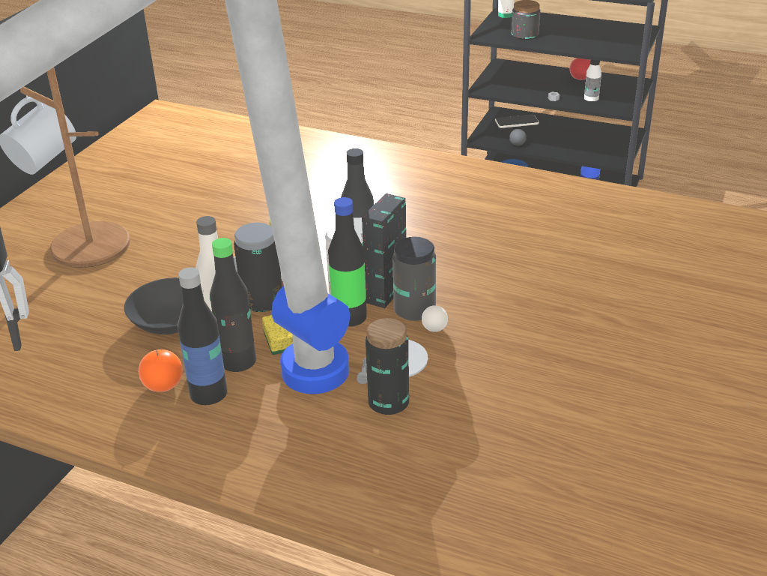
[INFO] the bottle located at <200, 343> camera distance: 1.52 meters.
[INFO] the bowl located at <156, 306> depth estimate: 1.80 meters.
[INFO] distance camera to the mug located at <34, 136>: 1.85 meters.
[INFO] measured depth of the ball located at <434, 318>: 1.70 meters.
[INFO] range delta the spot at <562, 64> minus the spot at <742, 134>: 0.59 meters.
[INFO] front-most of the spot at <443, 10>, the spot at <79, 154>: The spot at <79, 154>.
[INFO] depth of the spot at <147, 386>: 1.60 meters.
[INFO] the spot at <418, 523> camera range: 1.39 meters.
